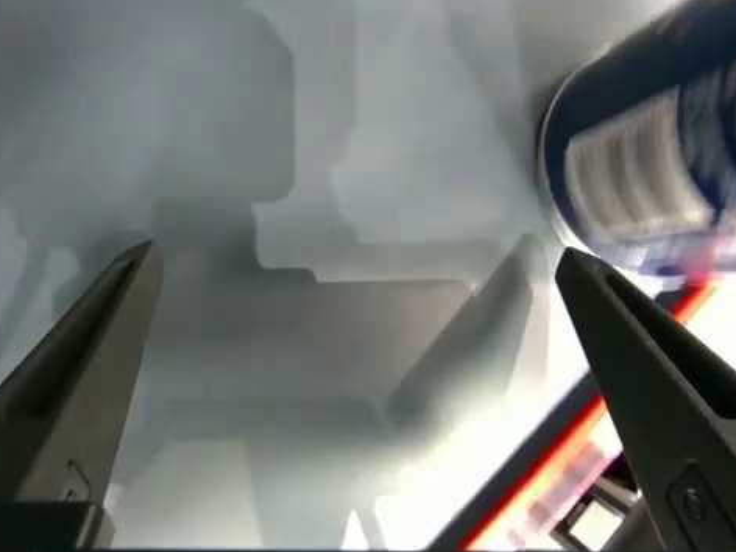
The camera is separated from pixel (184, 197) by 5.3in.
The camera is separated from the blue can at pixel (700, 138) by 3.8in.
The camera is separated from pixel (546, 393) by 5.8in.
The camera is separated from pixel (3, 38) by 5.1in.
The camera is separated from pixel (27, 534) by 2.2in.
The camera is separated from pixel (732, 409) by 3.4in.
